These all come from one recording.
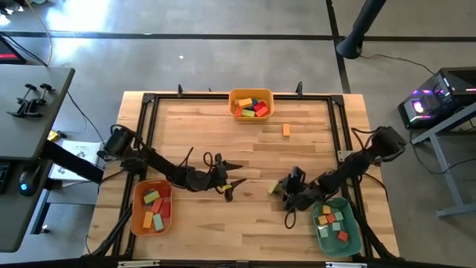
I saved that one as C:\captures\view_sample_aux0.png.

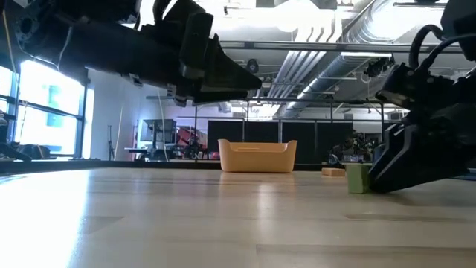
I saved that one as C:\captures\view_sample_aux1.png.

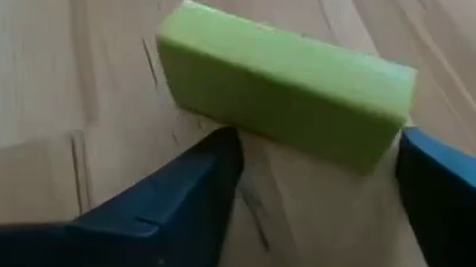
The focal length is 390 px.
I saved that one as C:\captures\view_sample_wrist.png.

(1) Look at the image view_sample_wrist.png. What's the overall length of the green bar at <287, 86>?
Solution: 5.1cm
